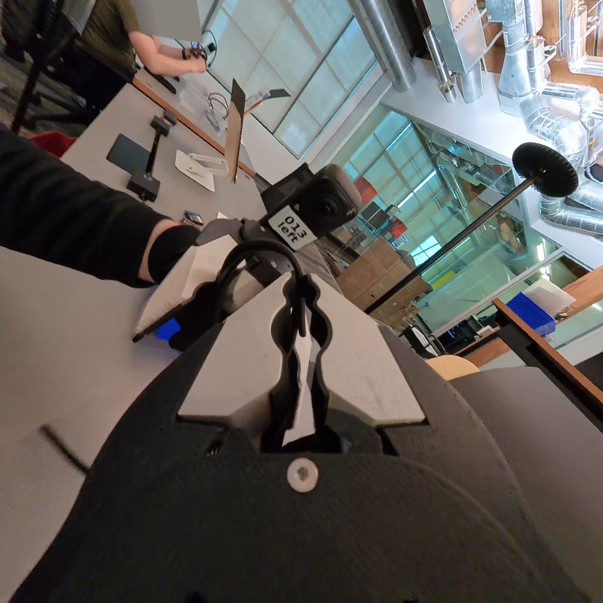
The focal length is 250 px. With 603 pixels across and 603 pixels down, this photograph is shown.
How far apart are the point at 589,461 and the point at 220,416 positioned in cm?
63.4

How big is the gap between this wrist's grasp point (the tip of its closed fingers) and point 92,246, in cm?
21.9

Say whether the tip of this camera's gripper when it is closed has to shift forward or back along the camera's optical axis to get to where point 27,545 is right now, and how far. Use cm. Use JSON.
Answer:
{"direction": "forward", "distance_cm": 6.3}

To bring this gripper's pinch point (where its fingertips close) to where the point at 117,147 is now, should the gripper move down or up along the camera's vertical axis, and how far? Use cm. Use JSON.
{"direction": "up", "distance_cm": 46.2}

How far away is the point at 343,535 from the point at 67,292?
19.47 inches

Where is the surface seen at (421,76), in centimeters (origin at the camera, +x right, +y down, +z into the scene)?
(186.5, -349.8, 392.7)

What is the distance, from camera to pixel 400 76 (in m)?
3.927

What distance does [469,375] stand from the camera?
47.6cm

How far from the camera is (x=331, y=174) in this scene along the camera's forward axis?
18.5cm

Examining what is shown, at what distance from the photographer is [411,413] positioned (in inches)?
2.56

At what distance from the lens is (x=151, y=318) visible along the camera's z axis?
113 millimetres

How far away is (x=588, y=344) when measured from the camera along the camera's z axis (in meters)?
2.811

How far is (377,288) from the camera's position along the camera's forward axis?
358.9 cm

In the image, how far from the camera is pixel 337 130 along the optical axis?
15.707 feet

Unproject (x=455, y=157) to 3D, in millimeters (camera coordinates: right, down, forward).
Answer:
(2748, -2569, 4503)

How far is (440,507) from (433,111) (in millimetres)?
4845

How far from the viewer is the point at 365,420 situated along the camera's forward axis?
2.52 inches

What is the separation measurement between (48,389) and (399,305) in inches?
167.58

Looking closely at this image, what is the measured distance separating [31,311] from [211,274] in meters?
0.354

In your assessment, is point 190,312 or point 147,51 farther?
point 147,51

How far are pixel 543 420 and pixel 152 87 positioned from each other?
80.89 inches

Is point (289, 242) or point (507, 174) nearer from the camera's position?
point (289, 242)

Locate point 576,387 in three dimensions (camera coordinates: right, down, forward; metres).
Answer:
(1.318, 0.412, 1.214)

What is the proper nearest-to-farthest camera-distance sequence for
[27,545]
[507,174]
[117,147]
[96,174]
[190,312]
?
[190,312] < [27,545] < [96,174] < [117,147] < [507,174]

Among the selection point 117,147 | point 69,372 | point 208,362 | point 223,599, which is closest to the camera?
point 223,599

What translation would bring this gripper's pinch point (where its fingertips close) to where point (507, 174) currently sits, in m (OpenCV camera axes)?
(2.768, -1.693, 3.240)

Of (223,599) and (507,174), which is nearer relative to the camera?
(223,599)
